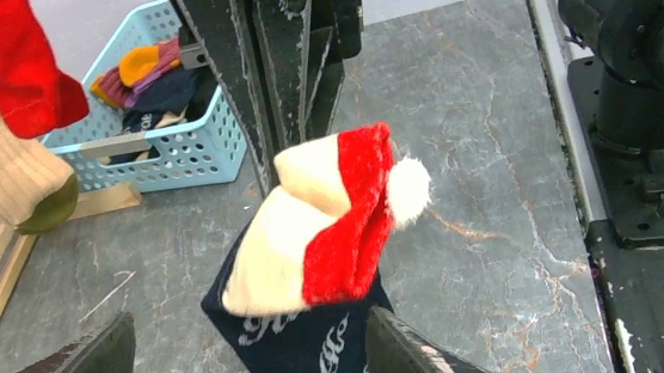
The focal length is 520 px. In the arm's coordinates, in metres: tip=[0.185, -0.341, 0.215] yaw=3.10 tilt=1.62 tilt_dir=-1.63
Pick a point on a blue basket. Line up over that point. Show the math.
Blue basket: at (201, 145)
Where the gripper would land: (249, 322)
Error right in the picture ≈ -0.109 m
Error up in the picture ≈ 0.321 m
Picture right, in the arm's axes = (cos(yaw), sin(yaw)) = (cos(3.10), sin(3.10)) = (-0.999, 0.042)
Picture up, in the arm's axes = (-sin(yaw), cos(yaw)) = (-0.042, -0.999)
Move = error right · picture right + error up · picture up = -0.109 · (-0.999, 0.042) + 0.321 · (-0.042, -0.999) = (0.095, -0.325) m
New position = tip + move = (0.185, -0.341) + (0.095, -0.325) = (0.280, -0.666) m
Length of the move = √(0.095² + (-0.325)²) = 0.339 m
Lined up before the move (within 0.02 m)? 0.339 ≥ 0.02, so no
